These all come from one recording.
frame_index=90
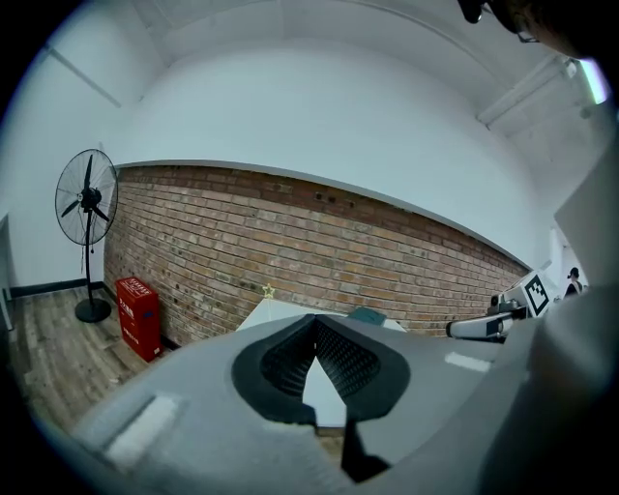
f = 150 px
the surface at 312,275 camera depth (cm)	78.7
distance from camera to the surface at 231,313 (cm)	78.0
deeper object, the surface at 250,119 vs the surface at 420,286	surface at 420,286
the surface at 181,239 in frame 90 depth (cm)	78.2
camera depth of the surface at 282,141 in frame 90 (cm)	64.4
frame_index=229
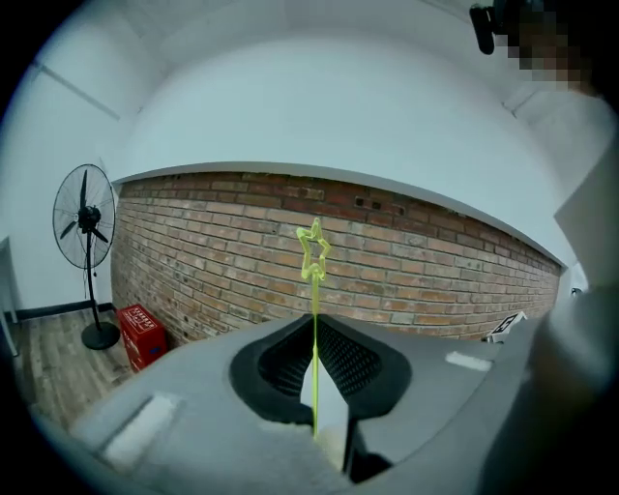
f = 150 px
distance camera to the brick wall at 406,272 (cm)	55.2
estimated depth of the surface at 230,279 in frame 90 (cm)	78.2
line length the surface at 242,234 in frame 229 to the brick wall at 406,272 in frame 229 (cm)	74.2
